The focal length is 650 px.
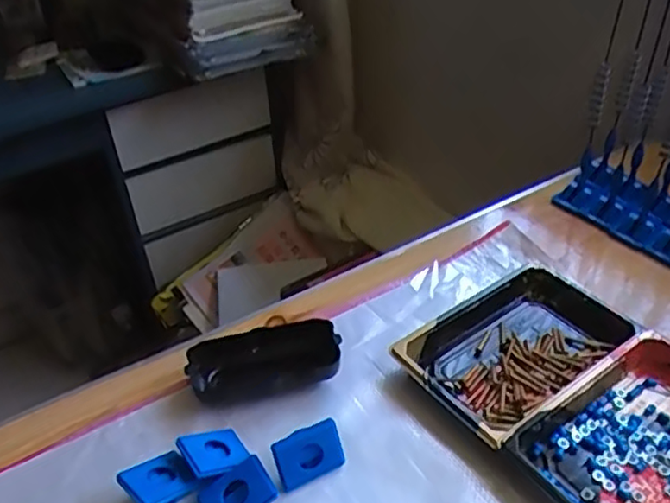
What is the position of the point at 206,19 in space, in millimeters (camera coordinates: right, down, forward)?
(-212, -383, 1073)

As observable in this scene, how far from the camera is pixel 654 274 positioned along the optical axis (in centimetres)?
57.9

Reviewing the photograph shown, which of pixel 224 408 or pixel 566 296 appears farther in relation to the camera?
pixel 566 296

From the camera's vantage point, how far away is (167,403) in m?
0.474

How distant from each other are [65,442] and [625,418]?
0.388 metres

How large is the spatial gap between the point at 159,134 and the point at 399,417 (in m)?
0.848

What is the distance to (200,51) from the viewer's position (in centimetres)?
106.8

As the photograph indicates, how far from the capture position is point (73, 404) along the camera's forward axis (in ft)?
1.568

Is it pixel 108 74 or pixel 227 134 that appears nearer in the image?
pixel 108 74

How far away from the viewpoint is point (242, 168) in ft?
4.400

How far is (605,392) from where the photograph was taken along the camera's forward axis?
0.458 metres

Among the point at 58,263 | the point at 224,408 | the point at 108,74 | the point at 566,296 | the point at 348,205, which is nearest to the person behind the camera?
the point at 224,408

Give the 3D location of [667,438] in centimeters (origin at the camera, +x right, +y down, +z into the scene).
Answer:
(21.9, 12.3, 42.8)

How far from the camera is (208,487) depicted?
1.330 feet

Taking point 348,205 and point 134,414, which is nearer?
point 134,414

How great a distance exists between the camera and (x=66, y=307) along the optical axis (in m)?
1.647

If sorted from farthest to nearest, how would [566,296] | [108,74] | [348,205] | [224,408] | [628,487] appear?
1. [348,205]
2. [108,74]
3. [566,296]
4. [224,408]
5. [628,487]

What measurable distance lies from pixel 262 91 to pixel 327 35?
159 millimetres

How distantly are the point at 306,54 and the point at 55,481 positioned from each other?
931 millimetres

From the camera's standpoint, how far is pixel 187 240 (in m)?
1.304

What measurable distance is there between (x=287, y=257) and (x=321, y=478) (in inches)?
35.63

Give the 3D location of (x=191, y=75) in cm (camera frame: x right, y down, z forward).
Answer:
(-24.1, -29.4, 108.9)

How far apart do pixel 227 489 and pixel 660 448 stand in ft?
0.915
